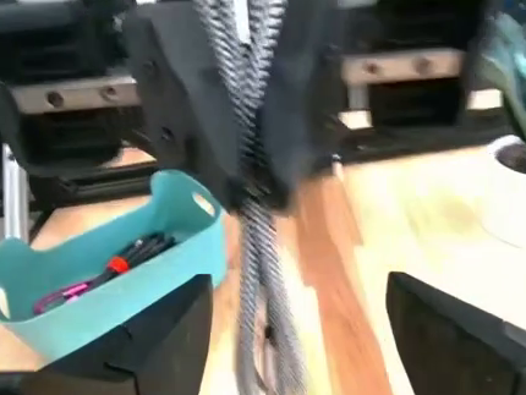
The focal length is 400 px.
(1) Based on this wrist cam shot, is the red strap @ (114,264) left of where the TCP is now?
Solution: yes
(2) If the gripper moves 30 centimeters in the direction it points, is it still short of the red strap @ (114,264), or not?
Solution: no
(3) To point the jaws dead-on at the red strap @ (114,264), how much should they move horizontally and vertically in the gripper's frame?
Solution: 16.2 centimeters to the left, 12.3 centimeters down
